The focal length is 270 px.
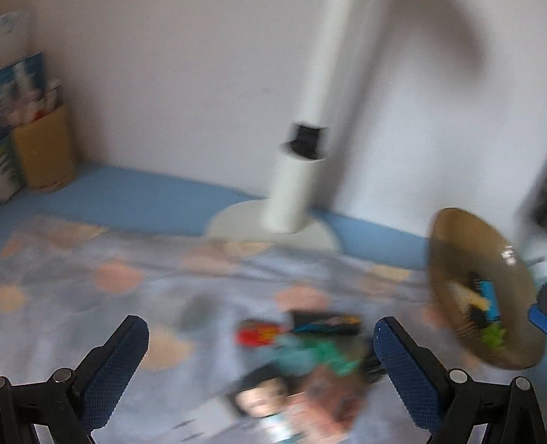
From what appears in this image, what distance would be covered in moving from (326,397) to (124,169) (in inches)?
16.68

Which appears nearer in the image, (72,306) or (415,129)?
(72,306)

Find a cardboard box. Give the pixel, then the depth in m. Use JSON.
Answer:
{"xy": [38, 154], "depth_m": 0.278}

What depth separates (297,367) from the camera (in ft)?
0.622

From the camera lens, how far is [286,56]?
0.921 feet

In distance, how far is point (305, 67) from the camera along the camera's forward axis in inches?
11.30

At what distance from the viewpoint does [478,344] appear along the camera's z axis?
22.6 cm

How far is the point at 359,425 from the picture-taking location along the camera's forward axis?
18.5 centimetres

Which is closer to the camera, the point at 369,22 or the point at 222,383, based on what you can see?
the point at 222,383

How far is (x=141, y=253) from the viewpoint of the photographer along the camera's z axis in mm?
265

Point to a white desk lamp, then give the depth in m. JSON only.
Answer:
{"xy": [297, 193], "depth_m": 0.295}

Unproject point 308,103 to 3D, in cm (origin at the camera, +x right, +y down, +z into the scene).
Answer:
(3.5, -11.4, 24.3)

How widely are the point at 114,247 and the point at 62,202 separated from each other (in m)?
0.151

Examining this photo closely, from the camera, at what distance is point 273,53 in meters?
0.280

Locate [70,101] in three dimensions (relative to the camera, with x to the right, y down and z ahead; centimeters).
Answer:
(-32.6, -20.4, 32.0)

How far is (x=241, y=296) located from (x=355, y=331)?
0.400ft

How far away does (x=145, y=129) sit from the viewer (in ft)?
1.160

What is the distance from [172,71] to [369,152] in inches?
11.15

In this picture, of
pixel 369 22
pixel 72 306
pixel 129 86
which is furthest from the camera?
pixel 129 86

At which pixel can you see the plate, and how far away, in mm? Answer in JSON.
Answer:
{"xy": [444, 237], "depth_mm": 367}
